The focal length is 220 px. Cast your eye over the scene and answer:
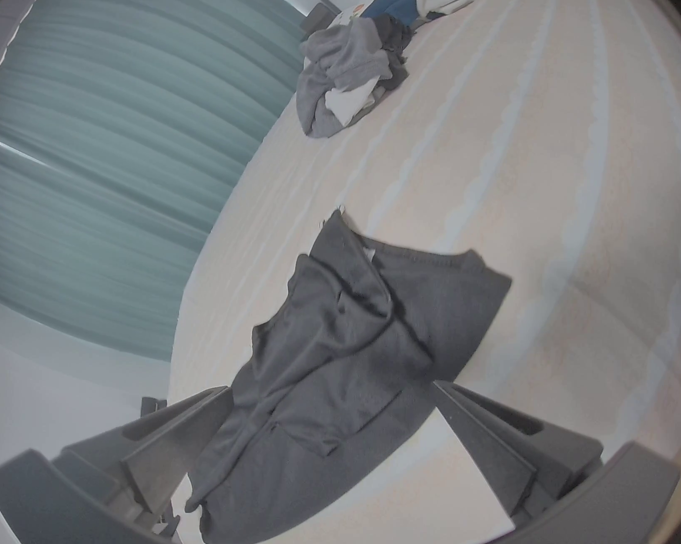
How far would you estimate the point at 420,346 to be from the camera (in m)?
0.12

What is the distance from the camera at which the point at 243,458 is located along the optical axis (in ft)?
0.65

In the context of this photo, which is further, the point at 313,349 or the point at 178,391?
the point at 178,391

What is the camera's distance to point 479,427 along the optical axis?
0.172 feet

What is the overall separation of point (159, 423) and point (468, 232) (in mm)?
186

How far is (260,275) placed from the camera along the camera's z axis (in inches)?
13.81

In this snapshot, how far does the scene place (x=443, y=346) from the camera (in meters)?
0.12

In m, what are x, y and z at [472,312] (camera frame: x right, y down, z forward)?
(0.076, 0.022, 0.113)

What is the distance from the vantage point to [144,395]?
1.43m

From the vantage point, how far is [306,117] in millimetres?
374

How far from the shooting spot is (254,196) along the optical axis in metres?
0.60

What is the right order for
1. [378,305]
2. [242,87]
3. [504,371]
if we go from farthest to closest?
[242,87]
[378,305]
[504,371]

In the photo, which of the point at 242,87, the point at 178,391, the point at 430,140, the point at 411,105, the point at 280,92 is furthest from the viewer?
the point at 280,92

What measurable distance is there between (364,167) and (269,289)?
0.21 metres

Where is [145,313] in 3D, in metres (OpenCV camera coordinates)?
(-1.782, 0.368, 1.510)

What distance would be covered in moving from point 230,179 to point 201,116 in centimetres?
46.7

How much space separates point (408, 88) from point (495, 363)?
0.34m

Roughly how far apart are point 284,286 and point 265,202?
0.30 meters

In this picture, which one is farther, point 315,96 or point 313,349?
point 315,96

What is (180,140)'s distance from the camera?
1036mm

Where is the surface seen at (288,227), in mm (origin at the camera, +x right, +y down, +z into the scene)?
(-82, -71, 336)

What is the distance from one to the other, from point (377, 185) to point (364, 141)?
100 millimetres
